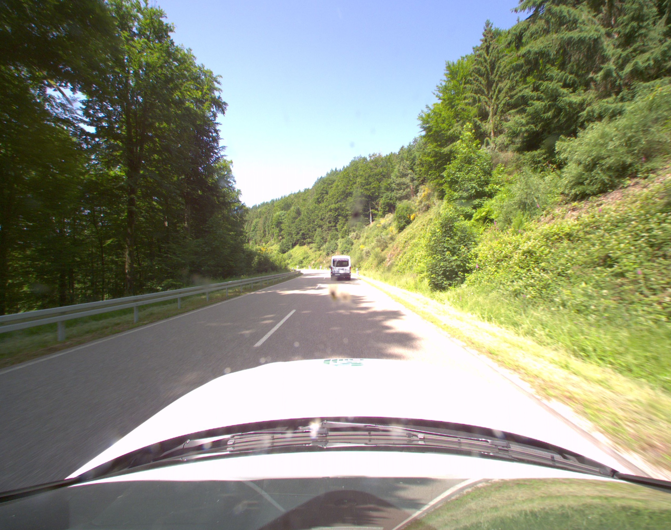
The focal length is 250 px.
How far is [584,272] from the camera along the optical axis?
22.3 ft

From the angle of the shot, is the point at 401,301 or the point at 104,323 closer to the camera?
the point at 104,323

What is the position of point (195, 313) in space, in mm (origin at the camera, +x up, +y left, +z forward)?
(-1676, 4914, 8545)

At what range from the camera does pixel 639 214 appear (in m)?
6.52

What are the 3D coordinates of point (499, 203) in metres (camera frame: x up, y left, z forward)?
(3.60, -9.71, 15.31)

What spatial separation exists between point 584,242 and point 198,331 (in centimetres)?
1102

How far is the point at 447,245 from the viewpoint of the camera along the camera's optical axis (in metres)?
11.3

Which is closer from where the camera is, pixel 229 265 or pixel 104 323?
pixel 104 323

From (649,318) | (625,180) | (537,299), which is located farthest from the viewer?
(625,180)

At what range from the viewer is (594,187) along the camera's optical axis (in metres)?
9.81

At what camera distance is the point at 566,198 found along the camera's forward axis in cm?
1141

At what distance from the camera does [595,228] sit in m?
8.04

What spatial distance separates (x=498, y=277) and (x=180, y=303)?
13528mm

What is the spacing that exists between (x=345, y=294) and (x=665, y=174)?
1206cm

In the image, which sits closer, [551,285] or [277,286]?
[551,285]

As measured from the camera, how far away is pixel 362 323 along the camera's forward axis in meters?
6.50

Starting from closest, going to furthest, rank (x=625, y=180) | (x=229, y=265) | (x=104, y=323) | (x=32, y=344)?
(x=32, y=344) < (x=104, y=323) < (x=625, y=180) < (x=229, y=265)

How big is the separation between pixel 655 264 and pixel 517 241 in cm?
565

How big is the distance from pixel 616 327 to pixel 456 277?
23.2ft

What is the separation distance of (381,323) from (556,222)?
906 cm

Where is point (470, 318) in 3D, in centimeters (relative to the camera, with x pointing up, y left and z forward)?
(-155, -375, 721)

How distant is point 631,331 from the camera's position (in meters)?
4.32

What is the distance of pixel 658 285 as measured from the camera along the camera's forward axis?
16.4 ft
